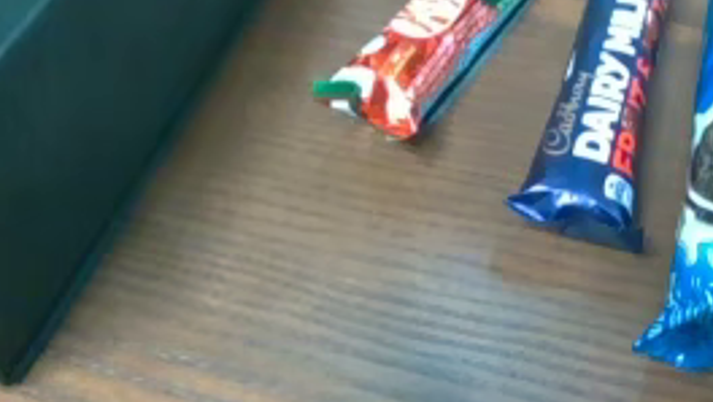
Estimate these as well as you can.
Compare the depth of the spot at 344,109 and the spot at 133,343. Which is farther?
The spot at 344,109.
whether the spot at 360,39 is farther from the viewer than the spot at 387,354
Yes.
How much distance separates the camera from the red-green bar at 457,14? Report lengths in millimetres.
273 mm.
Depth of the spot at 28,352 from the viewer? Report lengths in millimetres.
230 mm.
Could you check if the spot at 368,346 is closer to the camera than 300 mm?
Yes.
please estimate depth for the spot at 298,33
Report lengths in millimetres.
302 mm.
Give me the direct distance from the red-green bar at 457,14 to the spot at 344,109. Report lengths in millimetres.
47 mm.
